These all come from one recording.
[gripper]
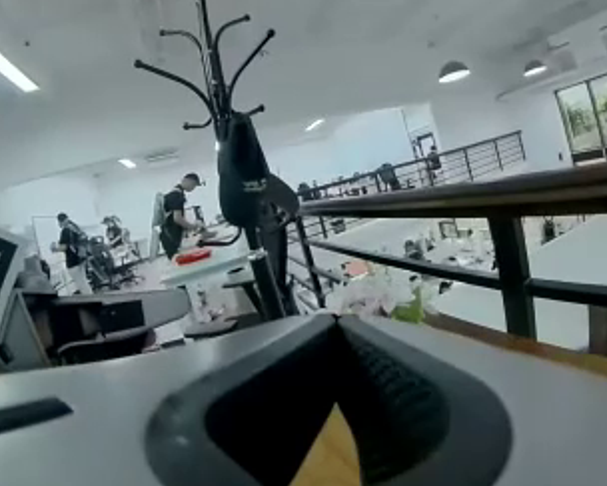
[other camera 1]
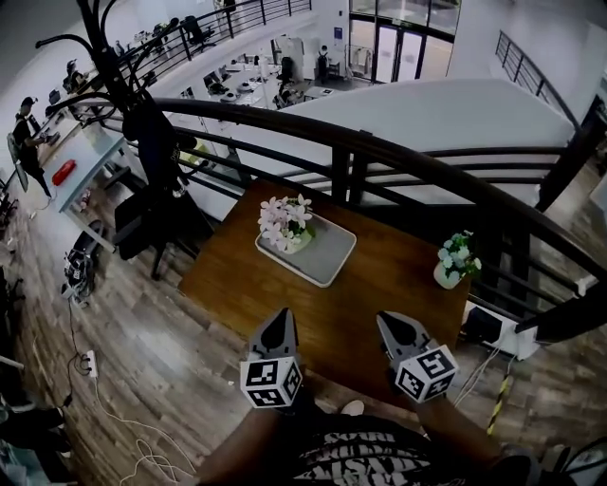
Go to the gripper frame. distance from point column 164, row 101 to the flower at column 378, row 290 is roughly 4.51 metres
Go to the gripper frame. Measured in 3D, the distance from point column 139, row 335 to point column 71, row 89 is 4.97 metres.
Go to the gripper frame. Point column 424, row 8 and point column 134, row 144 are 4.87 metres apart.
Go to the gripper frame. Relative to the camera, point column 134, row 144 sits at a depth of 4.05 metres.
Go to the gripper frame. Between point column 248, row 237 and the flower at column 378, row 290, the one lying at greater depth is point column 248, row 237.
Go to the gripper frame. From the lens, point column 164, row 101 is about 3.86 metres away.
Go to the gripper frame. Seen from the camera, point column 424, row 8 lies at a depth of 3.43 metres.
